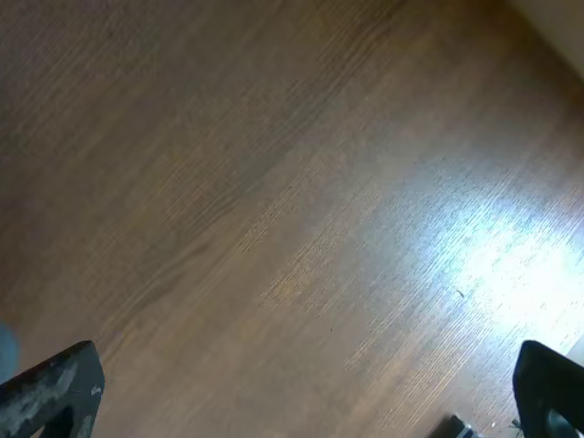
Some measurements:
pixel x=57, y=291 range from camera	0.368 metres.
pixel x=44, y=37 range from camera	0.349 metres.
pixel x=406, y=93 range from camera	0.379 metres.
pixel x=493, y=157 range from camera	0.393 metres.
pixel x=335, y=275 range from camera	0.389 metres.
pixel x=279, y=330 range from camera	0.389 metres.
